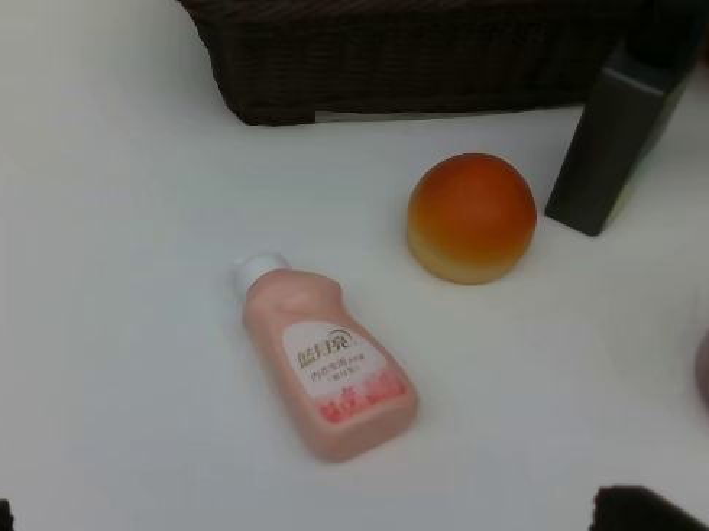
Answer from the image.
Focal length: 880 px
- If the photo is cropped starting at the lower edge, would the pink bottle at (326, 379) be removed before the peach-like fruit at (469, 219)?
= yes
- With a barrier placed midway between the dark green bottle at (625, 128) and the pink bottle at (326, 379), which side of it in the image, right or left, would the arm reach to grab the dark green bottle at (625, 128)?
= right
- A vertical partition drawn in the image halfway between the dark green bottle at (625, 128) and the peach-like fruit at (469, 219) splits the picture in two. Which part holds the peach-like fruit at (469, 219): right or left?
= left
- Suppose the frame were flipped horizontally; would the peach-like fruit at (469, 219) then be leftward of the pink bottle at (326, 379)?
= yes
